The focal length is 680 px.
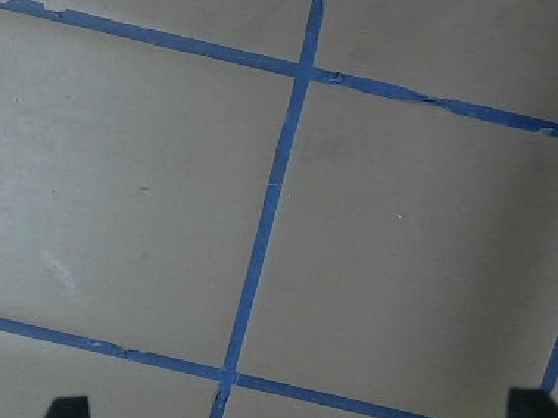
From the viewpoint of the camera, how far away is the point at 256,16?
0.471 m

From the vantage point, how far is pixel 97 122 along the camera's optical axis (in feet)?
1.598

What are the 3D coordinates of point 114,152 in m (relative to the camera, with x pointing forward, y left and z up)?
(0.493, 0.121, 0.041)

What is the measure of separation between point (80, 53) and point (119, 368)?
0.793 ft

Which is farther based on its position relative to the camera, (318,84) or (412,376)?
(412,376)

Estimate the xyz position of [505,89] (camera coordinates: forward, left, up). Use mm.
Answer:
(486, -161, 86)

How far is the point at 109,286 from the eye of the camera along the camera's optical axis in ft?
1.694

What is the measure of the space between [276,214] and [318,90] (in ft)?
0.315

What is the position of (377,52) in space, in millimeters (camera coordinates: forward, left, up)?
(479, -70, 111)

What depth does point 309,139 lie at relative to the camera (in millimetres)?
492

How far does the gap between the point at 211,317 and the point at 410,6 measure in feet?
0.888

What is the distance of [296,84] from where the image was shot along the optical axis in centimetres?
48.3

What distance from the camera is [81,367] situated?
53.1cm

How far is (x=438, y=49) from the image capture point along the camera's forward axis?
1.572 feet

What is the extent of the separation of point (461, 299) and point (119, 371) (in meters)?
0.266

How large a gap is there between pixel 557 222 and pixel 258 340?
238mm

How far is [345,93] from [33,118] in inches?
8.95

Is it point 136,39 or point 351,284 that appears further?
point 351,284

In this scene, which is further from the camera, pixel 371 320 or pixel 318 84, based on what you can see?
pixel 371 320

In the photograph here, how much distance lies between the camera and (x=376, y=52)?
479 mm

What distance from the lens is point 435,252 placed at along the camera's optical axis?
0.514m
